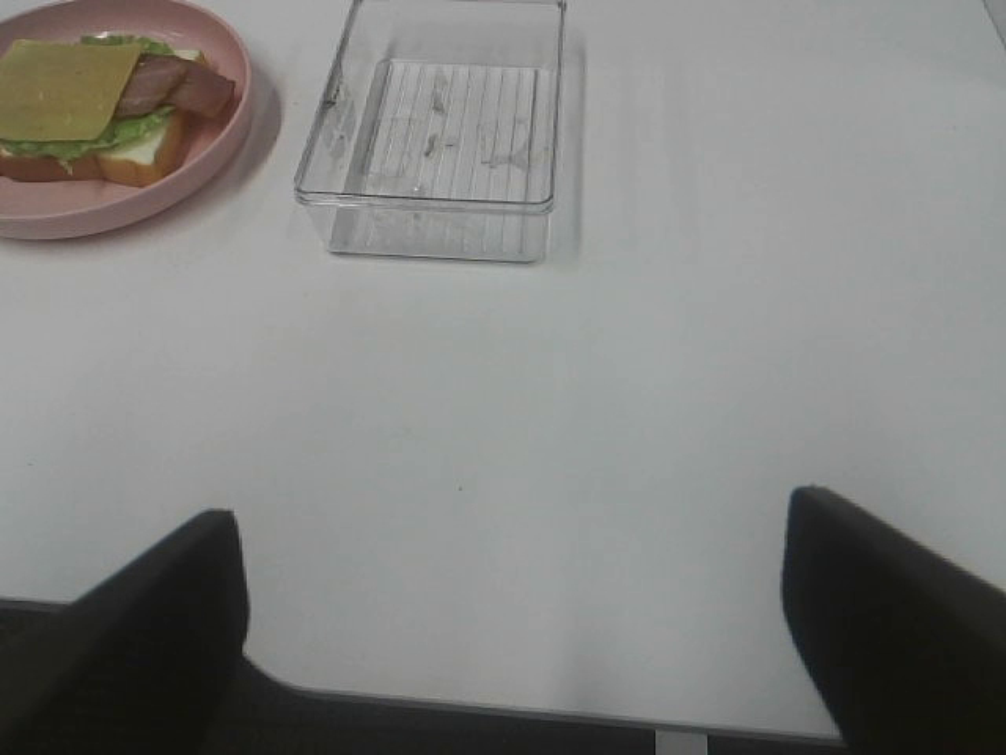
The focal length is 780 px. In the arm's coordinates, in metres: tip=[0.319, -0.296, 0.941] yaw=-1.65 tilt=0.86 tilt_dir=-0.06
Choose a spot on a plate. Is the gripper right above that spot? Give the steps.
Plate: at (222, 158)
Where the gripper would land: (497, 688)
Offset right in the picture ≈ -0.157 m
Offset up in the picture ≈ 0.281 m
Picture right, in the arm's axes = (cos(yaw), sin(yaw)) = (cos(-1.65), sin(-1.65)) = (-0.079, -0.997)
Picture up, in the arm's axes = (-sin(yaw), cos(yaw)) = (0.997, -0.079)
Move = offset right × picture right + offset up × picture up = -0.157 × (-0.079, -0.997) + 0.281 × (0.997, -0.079) = (0.293, 0.134) m
Goal = tip + move = (0.319, -0.296) + (0.293, 0.134) = (0.612, -0.162) m
Length of the move = √(0.293² + 0.134²) = 0.322 m
Lined up (within 0.02 m)? 0.322 ≥ 0.02, so no
